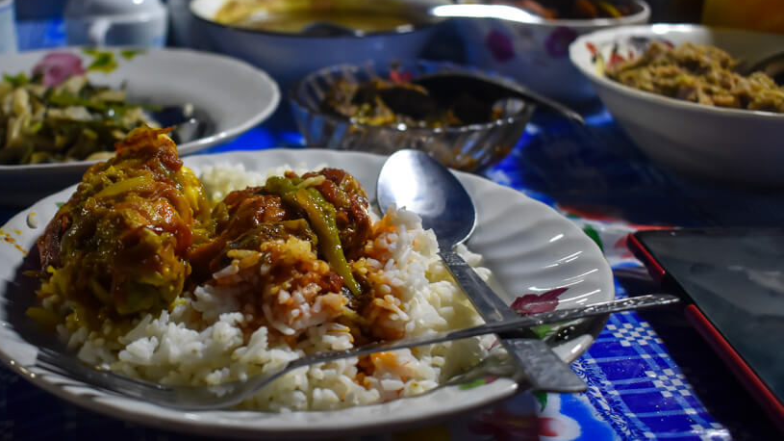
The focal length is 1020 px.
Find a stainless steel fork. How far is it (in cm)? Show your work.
Position in the image: (254, 385)
Opposite edges: (23, 371), (677, 298)
Size in pixels = √((677 − 23)² + (371 − 298)²) = 658 px
Physical size ≈ 21.6 cm
Depth = focal length × physical size ÷ size in pixels = 1020 × 21.6 ÷ 658 = 33.5 cm
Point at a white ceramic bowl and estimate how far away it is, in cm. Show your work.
Position in the image: (307, 48)
Opposite edges: (193, 27), (440, 21)
Size in pixels = √((440 − 193)² + (27 − 21)²) = 247 px
Physical size ≈ 15.2 cm
Depth = focal length × physical size ÷ size in pixels = 1020 × 15.2 ÷ 247 = 62.8 cm
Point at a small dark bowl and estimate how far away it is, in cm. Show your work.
Position in the image: (393, 139)
Opposite edges: (290, 100), (520, 135)
Size in pixels = √((520 − 290)² + (135 − 100)²) = 233 px
Physical size ≈ 11.6 cm
Depth = focal length × physical size ÷ size in pixels = 1020 × 11.6 ÷ 233 = 50.8 cm
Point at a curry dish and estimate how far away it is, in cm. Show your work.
Position in the image: (197, 240)
Opposite edges: (44, 234), (365, 243)
Size in pixels = √((365 − 44)² + (243 − 234)²) = 321 px
Physical size ≈ 11.7 cm
Depth = focal length × physical size ÷ size in pixels = 1020 × 11.7 ÷ 321 = 37.2 cm
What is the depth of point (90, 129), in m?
0.513
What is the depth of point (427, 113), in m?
0.553
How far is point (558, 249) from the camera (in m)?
0.393
